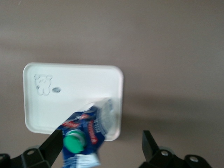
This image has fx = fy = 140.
Could you estimate how far the milk located at (87, 131) is from the camera? No need to be exact.
Roughly 0.21 metres from the viewpoint.
From the wrist cam's point of view, where is the green cap located at (74, 142) relative to the gripper's aim, horizontally and vertically? No need to be exact.
Needs 0.05 metres to the left and 0.03 metres down to point at the green cap located at (74, 142).
To center the tray located at (69, 94) on the gripper's axis, what sideways and vertical motion is required? No need to be exact.
Translate 0.12 metres to the left and 0.00 metres up.
Would moving the gripper 0.1 metres in its pointing direction leave it still before the tray located at (69, 94)? True or false?
True.
What distance along the pointing axis separates the jaws from the green cap located at (74, 142)? No need to be exact.
I'd say 0.03 metres.
How far is the milk located at (87, 131) laterally from where the fingertips are? No need to be exact.
0.03 metres to the left to line up with the milk located at (87, 131).
